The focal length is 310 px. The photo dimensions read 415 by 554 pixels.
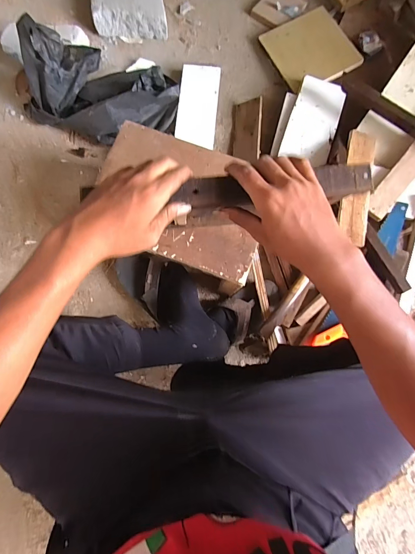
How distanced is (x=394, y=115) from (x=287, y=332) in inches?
22.32

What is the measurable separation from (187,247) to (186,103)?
0.487m

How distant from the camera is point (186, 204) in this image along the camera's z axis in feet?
1.137

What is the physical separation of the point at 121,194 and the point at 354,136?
0.687 metres

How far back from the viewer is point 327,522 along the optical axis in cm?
41.0

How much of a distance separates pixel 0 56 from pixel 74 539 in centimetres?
114.2

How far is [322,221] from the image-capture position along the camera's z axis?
1.064 feet

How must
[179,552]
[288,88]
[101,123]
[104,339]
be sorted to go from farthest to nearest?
1. [288,88]
2. [101,123]
3. [104,339]
4. [179,552]

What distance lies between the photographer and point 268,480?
41.1 centimetres

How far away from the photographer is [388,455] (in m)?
0.470

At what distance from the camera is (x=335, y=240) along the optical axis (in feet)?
1.055

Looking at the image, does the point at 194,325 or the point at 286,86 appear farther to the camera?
the point at 286,86

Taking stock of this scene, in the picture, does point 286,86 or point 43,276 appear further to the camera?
point 286,86

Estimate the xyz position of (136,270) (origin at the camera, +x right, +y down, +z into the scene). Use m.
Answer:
(-0.168, -0.016, 0.722)

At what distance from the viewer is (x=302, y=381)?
1.650ft

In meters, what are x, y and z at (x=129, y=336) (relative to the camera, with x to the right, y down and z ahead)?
(-0.143, 0.107, 0.563)

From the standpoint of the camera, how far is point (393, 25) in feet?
2.968

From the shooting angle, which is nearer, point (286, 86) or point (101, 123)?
point (101, 123)

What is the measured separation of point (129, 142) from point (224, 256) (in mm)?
283

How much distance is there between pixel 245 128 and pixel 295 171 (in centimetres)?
54.5

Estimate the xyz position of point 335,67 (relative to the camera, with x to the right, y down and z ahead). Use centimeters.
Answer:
(32.8, -54.5, 81.4)

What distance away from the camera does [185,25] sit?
0.880 m

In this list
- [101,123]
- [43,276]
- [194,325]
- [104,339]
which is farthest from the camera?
[101,123]
